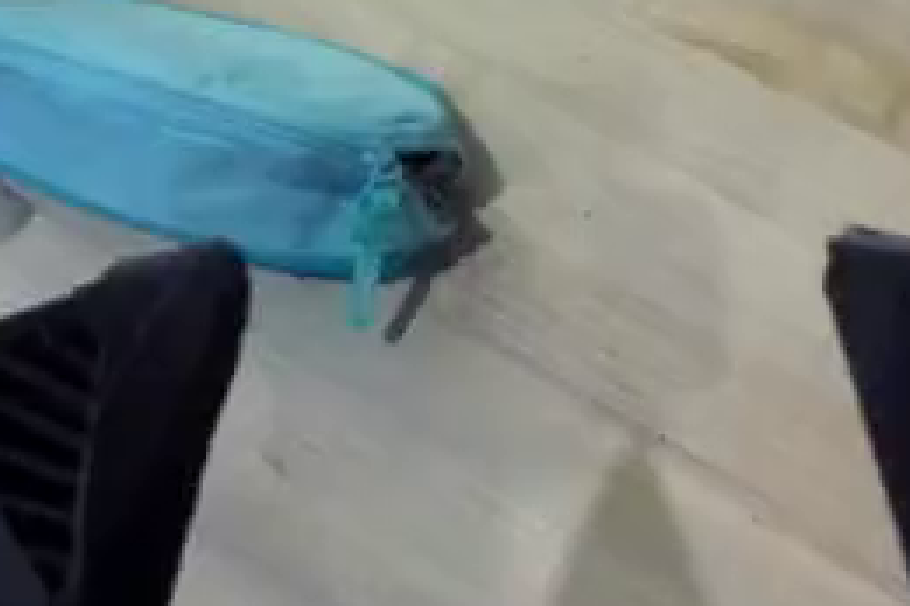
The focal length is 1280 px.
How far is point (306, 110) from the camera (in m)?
0.409
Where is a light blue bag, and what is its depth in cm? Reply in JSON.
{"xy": [208, 124], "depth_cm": 41.1}
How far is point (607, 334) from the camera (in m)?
0.457
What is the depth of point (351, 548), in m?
0.452
